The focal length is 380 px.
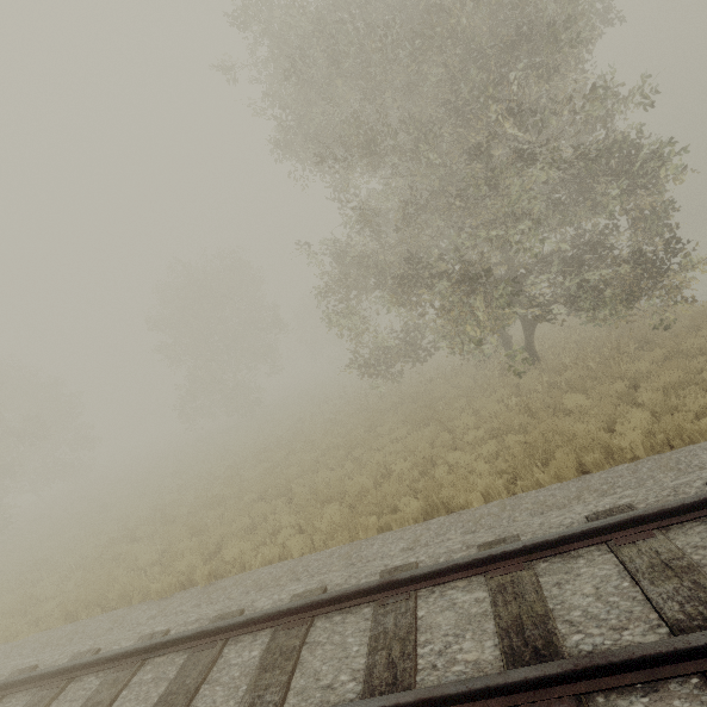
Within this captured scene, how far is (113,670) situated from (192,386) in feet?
85.3

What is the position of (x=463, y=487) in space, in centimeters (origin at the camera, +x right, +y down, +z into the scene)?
(207, 252, 722)

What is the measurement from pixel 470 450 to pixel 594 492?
13.0ft

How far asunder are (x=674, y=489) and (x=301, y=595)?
5.12 meters

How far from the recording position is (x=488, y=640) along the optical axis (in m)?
3.74

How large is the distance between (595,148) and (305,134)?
9434 mm

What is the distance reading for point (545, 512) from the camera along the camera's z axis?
18.0ft

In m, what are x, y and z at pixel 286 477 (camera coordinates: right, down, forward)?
(-2.23, 4.15, 12.88)

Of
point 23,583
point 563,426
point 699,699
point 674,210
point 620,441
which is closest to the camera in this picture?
point 699,699

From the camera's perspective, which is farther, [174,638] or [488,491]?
[488,491]

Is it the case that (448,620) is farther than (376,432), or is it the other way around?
(376,432)

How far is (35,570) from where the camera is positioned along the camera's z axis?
14.0 meters

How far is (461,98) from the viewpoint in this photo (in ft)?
30.9

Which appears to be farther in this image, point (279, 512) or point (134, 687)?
point (279, 512)

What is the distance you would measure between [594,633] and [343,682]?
246cm

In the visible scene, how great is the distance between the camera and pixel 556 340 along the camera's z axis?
15.6 meters

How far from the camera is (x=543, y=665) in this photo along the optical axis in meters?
3.06

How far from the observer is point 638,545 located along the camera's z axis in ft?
13.2

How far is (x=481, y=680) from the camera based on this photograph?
3.15 m

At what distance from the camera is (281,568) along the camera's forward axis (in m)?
7.01

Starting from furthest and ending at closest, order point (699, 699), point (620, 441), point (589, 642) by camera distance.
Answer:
point (620, 441), point (589, 642), point (699, 699)

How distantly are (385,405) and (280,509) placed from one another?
7806 millimetres

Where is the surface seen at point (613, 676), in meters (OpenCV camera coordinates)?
(1.98, 2.46, 2.92)
